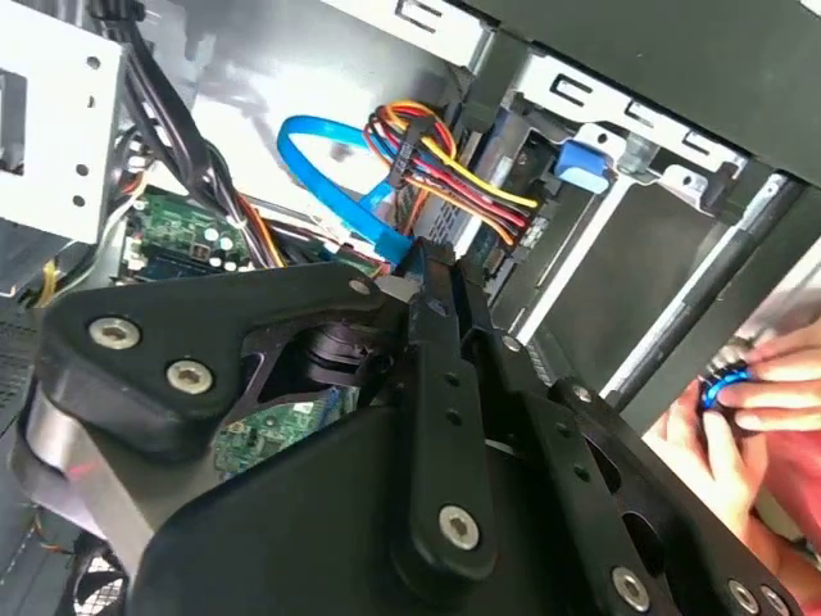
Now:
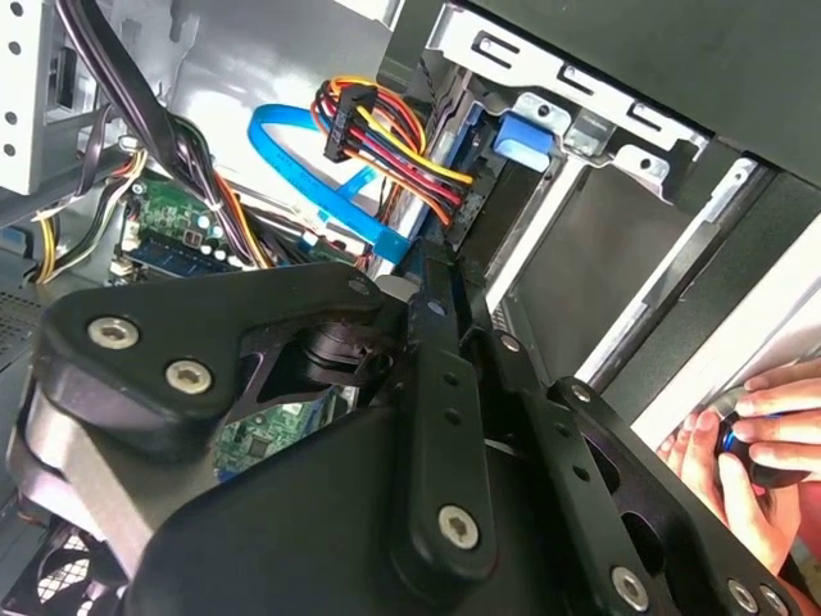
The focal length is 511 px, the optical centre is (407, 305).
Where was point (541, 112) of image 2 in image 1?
[600, 140]
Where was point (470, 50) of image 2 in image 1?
[547, 91]
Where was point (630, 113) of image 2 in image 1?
[684, 141]
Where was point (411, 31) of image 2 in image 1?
[492, 75]
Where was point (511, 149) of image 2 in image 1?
[573, 175]
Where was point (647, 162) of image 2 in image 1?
[688, 179]
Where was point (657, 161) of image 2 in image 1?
[697, 177]
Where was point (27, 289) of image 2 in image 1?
[25, 315]
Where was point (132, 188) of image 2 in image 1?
[134, 204]
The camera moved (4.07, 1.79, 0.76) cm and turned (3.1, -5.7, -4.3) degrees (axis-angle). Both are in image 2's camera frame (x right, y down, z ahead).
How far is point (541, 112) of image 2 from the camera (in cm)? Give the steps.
Match in image 1: (600, 140)
Lens distortion: small
With the camera's turn undone = (600, 140) rotated by (-3.1, 5.7, 4.3) degrees = (668, 181)
Shift in x = 668 - 541 = 127 px
Pixels from centre = 668 - 407 = 261 px
Depth = (focal length * move right - pixels from centre * move ahead) / shift = (511 * 4.07 - 261 * 0.76) / 127 = (2079.77 - 198.36) / 127 = 1881.41 / 127 = 14.8 cm
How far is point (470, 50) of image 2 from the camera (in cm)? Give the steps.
Match in image 1: (547, 91)
Lens distortion: small
With the camera's turn undone = (547, 91) rotated by (-3.1, 5.7, 4.3) degrees = (615, 129)
Shift in x = 615 - 470 = 145 px
Pixels from centre = 615 - 407 = 208 px
Depth = (focal length * move right - pixels from centre * move ahead) / shift = (511 * 4.07 - 208 * 0.76) / 145 = (2079.77 - 158.08) / 145 = 1921.69 / 145 = 13.3 cm
